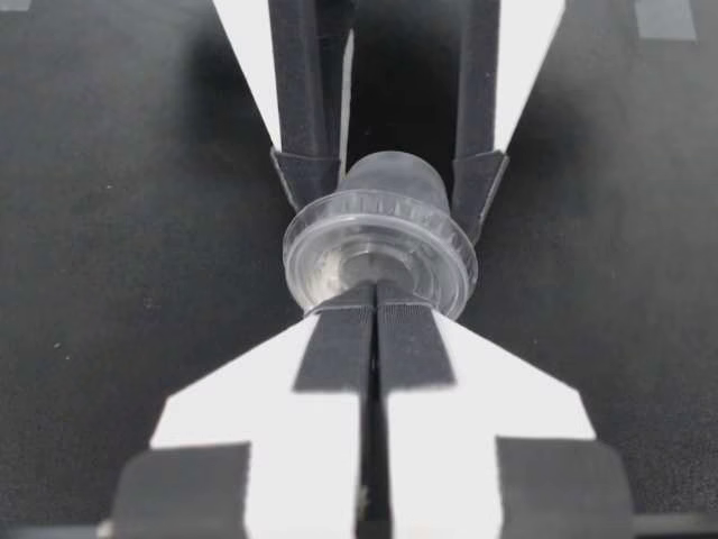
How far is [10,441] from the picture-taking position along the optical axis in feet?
0.56

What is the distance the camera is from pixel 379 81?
0.22 metres

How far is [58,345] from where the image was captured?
0.595 ft

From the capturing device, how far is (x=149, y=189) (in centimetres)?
20.0

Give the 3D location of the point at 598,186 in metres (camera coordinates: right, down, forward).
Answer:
(0.062, -0.022, 0.204)

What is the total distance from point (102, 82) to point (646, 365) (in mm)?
174

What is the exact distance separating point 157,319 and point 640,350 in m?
0.12

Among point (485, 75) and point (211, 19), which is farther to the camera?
point (211, 19)

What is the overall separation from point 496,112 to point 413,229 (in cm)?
3.1

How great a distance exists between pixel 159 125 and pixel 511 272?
109mm

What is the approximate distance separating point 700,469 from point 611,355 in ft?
0.11

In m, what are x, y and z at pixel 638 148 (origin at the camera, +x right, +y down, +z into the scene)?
(0.075, -0.034, 0.209)

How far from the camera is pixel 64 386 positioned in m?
0.18

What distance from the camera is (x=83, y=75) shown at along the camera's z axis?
0.21 meters

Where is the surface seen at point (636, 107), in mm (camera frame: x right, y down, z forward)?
(77, -48, 215)

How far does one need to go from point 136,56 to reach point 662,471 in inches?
7.41

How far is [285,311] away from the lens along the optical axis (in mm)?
186

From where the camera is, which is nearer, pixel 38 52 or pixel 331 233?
pixel 331 233

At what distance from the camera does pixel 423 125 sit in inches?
8.29

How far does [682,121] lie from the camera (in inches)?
8.39
